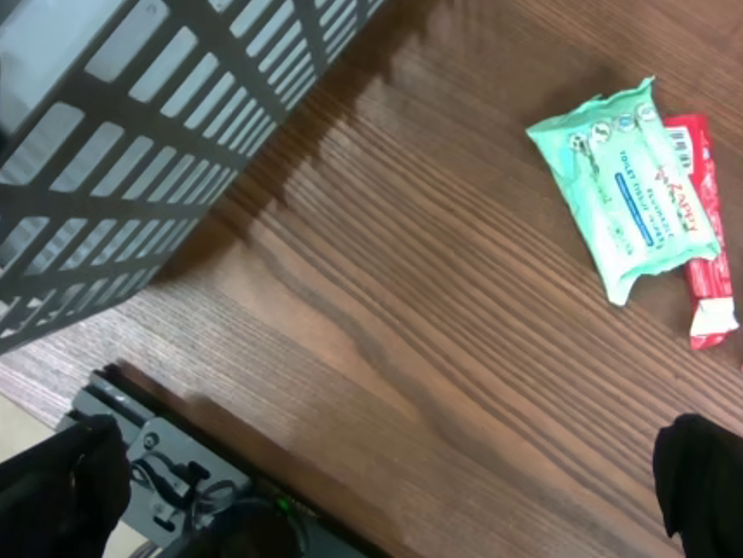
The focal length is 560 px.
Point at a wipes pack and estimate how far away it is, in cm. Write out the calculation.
Pixel: (603, 144)
Opposite edges: (588, 103), (669, 269)
Size in the image = sqrt((669 - 588)^2 + (269 - 103)^2) = 185 px
Actual size ≈ 11.5 cm
Depth = focal length * actual size / size in the image = 560 * 11.5 / 185 = 34.8 cm
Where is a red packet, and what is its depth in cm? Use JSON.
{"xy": [688, 130], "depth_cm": 36.7}
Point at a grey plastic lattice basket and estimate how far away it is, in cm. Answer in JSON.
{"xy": [174, 35], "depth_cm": 15.9}
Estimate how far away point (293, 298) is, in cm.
37.7
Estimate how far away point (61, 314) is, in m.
0.245
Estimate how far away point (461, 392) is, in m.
0.373
